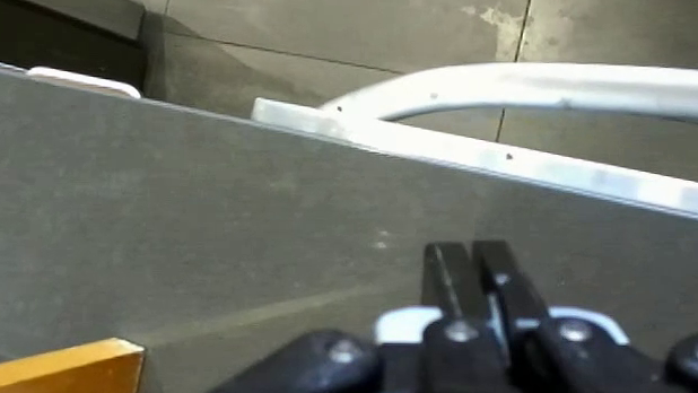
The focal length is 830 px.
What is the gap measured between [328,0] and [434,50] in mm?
207

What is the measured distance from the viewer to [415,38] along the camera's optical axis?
133.3cm

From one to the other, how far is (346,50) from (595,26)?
1.298ft

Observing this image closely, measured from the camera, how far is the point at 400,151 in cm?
37.3

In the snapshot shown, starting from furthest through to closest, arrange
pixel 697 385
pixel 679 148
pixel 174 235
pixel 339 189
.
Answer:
pixel 679 148, pixel 174 235, pixel 339 189, pixel 697 385

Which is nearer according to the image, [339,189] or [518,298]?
[518,298]

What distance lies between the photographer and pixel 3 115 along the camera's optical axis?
0.445m

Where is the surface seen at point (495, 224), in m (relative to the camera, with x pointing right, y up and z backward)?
(0.062, -0.012, -0.355)

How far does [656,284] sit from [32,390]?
0.844 ft

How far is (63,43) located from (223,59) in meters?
0.296

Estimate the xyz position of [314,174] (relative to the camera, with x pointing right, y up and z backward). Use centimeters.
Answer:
(-1.6, 1.0, -38.4)

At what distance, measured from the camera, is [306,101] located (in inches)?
55.52

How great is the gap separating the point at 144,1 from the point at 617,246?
1343 mm

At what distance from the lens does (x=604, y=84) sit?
0.425 m

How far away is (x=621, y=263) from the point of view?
1.102ft

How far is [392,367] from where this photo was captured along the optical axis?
126 millimetres

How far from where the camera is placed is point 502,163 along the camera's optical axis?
367 millimetres

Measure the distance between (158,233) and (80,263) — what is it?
2.00 inches

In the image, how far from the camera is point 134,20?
4.799 ft

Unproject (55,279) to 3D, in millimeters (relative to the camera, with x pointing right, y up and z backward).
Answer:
(-156, -44, -436)

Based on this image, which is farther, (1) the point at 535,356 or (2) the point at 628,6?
(2) the point at 628,6

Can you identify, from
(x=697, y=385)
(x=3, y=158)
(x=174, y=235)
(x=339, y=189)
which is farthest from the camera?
(x=3, y=158)

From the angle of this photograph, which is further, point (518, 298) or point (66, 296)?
point (66, 296)
